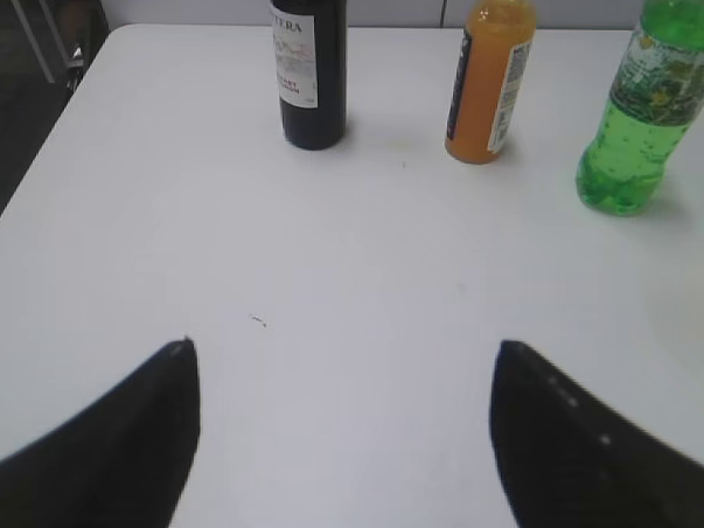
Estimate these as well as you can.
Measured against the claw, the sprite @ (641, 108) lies right.
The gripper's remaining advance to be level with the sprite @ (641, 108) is 27.4 centimetres.
